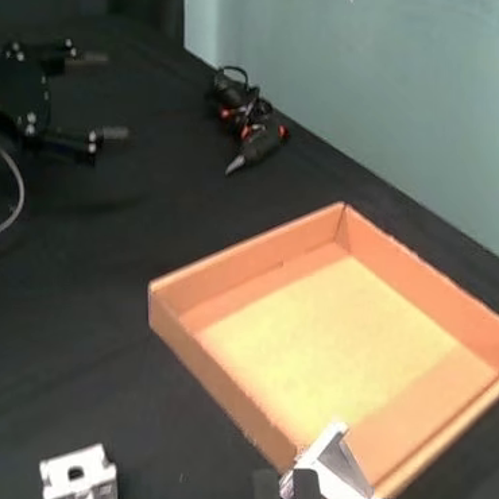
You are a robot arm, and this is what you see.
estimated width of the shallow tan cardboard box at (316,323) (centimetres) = 20.3
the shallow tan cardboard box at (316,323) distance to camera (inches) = 16.3
